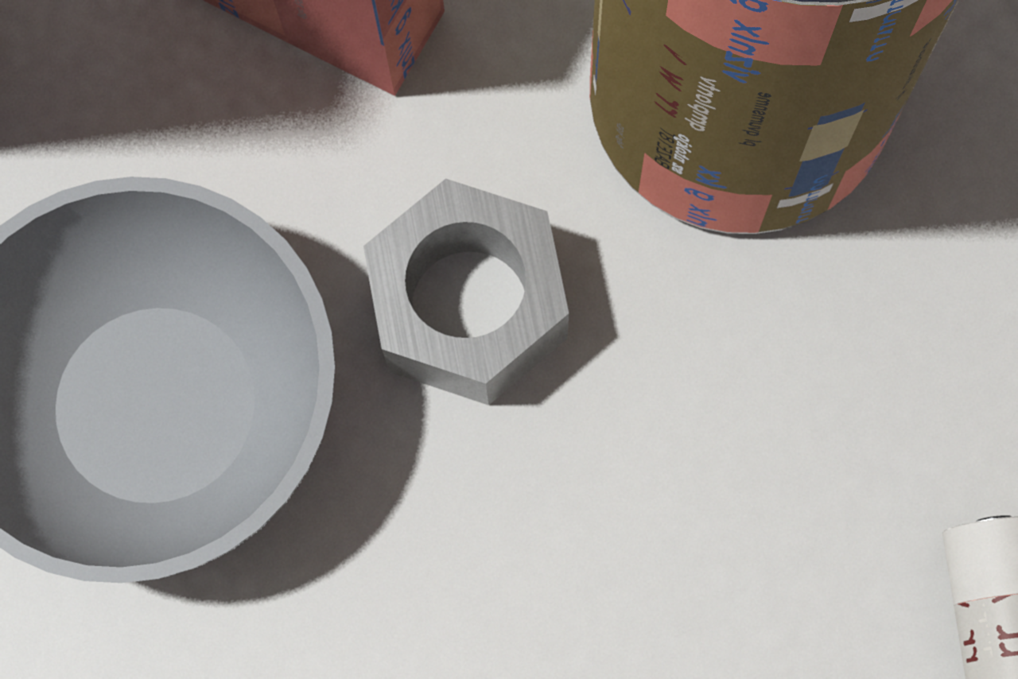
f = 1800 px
> Tell me how far into the scene the spot at pixel column 242, row 2 sits, measured from the camera. Use inches. Number only.
15.4
> How far away does the bowl near column 152, row 378 sit from the point where this was shot in inches? Number only.
14.9
> How far does the camera sit from the nut near column 443, row 236 in inches? Number only.
14.8
